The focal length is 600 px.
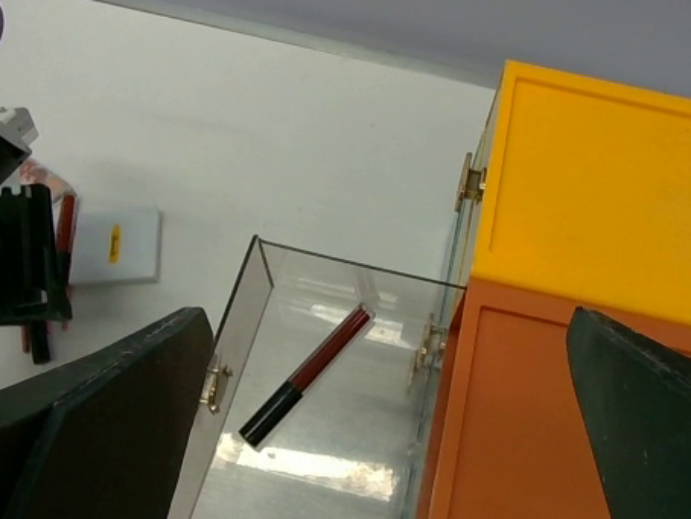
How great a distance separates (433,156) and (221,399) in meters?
0.392

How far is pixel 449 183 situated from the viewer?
618mm

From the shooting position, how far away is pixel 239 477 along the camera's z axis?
1.601ft

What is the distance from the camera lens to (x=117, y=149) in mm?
627

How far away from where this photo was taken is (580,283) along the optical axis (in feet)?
1.030

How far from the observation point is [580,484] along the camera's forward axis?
27.0cm

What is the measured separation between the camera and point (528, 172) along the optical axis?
0.345 m

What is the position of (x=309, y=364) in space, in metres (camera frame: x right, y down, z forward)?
(-0.020, 0.061, 0.352)

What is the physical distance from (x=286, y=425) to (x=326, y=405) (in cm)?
3.6

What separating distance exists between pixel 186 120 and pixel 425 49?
0.288 metres

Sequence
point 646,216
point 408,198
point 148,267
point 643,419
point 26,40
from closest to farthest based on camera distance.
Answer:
point 643,419, point 646,216, point 148,267, point 408,198, point 26,40

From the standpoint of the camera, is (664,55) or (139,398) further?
(664,55)

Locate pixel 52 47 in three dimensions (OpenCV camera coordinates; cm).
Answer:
(-33.3, -24.1, 69.1)

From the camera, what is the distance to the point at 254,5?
2.337 ft

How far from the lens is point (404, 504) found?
48.0cm

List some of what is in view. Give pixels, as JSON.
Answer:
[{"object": "clear drawer", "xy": [230, 331]}]

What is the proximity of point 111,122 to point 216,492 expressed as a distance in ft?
1.290

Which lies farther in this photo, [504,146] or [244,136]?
[244,136]
